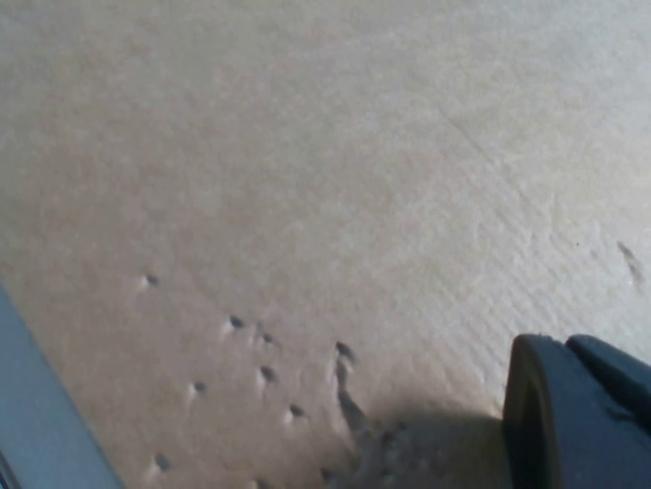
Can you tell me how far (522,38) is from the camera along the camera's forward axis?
229 mm

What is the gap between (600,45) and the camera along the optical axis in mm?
244

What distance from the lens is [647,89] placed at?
23.6 cm

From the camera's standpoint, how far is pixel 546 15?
0.801 ft

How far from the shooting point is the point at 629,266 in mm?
178

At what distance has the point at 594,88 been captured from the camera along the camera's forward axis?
0.738ft

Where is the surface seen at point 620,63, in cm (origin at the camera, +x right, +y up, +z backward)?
(11.6, 7.2, -24.1)

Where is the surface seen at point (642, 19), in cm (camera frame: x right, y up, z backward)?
(13.8, 9.9, -26.8)

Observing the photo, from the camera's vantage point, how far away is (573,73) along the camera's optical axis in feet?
0.742

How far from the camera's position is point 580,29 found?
247 mm

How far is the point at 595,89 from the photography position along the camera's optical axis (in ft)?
0.738
